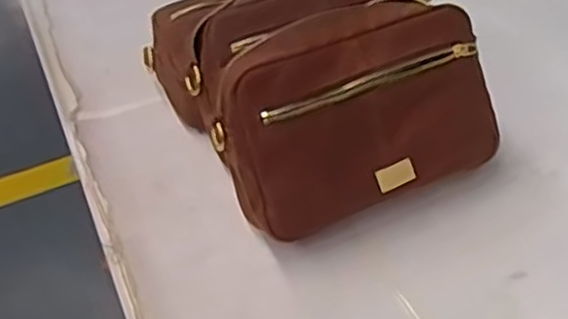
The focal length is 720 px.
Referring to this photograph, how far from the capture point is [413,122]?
1.555ft

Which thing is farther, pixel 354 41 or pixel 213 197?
pixel 213 197

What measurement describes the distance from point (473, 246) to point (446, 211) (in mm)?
39

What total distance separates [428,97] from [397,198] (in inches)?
3.50

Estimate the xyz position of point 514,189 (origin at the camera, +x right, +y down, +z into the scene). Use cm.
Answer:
(17.1, 2.3, 52.2)

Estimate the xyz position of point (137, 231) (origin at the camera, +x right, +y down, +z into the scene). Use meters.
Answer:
(-0.105, 0.051, 0.537)

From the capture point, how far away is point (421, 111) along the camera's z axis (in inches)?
18.69

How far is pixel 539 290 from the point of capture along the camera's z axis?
46.0cm

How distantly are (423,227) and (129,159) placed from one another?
0.24 m

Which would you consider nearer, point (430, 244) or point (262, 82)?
point (262, 82)

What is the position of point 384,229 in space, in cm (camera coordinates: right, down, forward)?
(7.2, 5.0, 51.1)

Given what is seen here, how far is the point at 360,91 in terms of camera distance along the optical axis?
0.46 meters

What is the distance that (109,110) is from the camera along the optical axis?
638mm

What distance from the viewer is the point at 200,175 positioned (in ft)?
1.87

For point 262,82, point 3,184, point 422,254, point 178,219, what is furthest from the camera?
point 3,184

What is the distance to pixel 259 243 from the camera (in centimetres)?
50.9

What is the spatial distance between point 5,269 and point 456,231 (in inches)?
57.15

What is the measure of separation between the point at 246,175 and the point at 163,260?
97 millimetres

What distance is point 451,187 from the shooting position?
1.748ft

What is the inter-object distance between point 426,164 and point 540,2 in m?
0.35

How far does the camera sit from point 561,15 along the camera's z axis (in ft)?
2.29

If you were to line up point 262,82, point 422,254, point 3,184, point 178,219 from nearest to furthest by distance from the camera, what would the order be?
point 262,82 < point 422,254 < point 178,219 < point 3,184

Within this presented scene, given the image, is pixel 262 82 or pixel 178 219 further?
pixel 178 219
